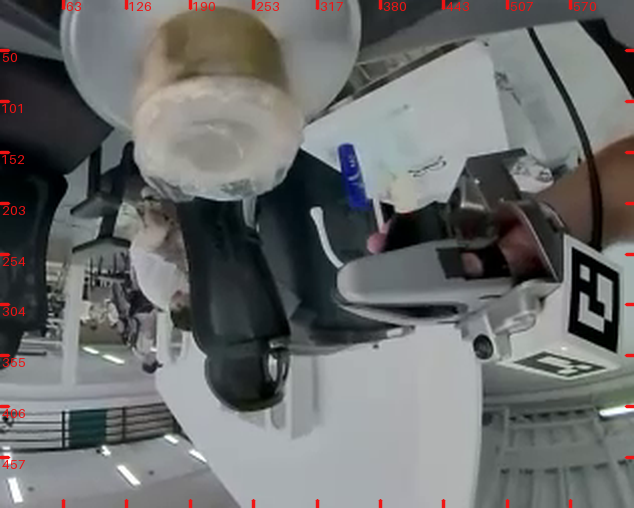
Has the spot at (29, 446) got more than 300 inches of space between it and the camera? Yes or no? No.
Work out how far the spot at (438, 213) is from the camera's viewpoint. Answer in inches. 10.2 inches.
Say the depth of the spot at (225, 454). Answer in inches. 124.7 inches.
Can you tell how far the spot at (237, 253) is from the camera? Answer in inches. 35.1 inches.
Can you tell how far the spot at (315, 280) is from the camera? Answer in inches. 46.6 inches.
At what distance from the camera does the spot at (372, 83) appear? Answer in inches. 27.1 inches.
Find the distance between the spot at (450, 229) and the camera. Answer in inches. 9.8 inches.
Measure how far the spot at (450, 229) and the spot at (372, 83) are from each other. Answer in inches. 22.9 inches.
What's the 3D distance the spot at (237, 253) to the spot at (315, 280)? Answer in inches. 15.1 inches.
